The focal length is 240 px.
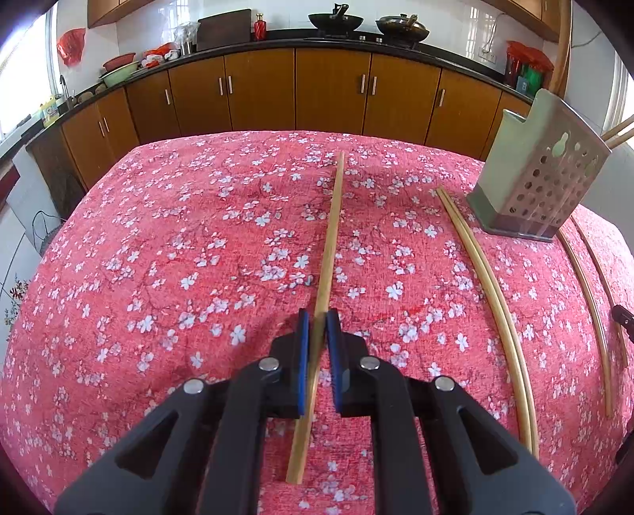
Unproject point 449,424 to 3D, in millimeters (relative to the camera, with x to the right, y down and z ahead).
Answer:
(37, 46, 48)

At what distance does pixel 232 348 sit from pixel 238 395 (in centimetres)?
5.5

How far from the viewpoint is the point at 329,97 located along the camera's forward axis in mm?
1049

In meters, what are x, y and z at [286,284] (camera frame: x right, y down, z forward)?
(-0.017, 0.015, 0.139)

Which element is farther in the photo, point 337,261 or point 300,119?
point 300,119

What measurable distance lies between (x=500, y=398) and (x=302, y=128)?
138.1cm

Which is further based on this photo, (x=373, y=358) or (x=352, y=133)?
(x=352, y=133)

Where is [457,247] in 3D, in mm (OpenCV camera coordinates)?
(108, -9, 164)

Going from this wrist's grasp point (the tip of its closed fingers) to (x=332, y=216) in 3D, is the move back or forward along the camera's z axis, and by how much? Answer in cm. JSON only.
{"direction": "forward", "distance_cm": 4.3}

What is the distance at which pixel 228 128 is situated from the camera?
1.206 m

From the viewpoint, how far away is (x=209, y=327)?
0.119 m

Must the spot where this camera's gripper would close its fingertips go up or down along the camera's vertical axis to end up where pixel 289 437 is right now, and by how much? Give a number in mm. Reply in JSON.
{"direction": "down", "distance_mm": 46}

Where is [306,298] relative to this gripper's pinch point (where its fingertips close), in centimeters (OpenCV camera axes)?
(-0.5, -1.3, 0.3)

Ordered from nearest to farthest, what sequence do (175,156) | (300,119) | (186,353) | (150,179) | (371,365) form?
1. (371,365)
2. (186,353)
3. (150,179)
4. (175,156)
5. (300,119)

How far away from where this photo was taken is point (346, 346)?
91 millimetres

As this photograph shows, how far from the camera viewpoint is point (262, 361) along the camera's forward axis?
0.257 ft

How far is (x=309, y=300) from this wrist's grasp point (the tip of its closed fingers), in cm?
1.3

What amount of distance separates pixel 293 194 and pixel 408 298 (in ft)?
0.389

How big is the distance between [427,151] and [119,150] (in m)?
1.689

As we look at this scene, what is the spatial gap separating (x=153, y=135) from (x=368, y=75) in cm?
137.0

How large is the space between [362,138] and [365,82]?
1.025 metres

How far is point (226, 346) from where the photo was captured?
11.3cm

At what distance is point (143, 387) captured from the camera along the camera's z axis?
0.303 ft

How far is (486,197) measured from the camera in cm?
17.7

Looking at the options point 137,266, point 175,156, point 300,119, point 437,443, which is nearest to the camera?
point 437,443

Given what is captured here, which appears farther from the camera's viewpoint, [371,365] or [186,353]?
[186,353]

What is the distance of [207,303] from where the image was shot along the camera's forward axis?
12.8 centimetres
